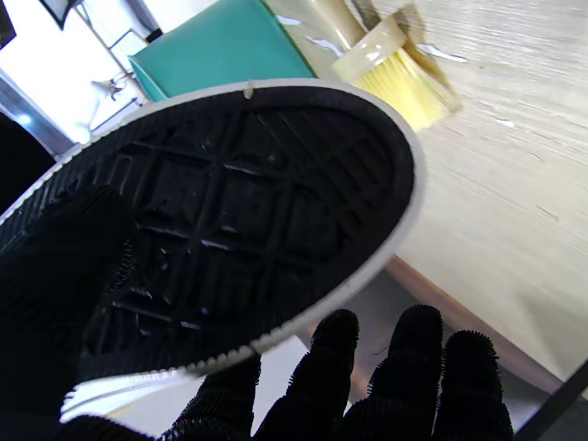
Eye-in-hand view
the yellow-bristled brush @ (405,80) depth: 0.252m
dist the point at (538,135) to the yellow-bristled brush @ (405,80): 0.094m
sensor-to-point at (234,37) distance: 0.341m
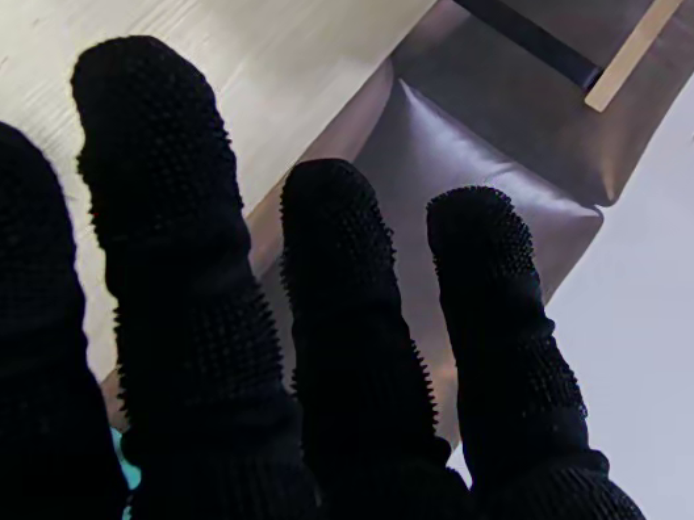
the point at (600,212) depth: 0.547m
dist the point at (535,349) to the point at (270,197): 0.464m
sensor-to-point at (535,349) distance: 0.111m
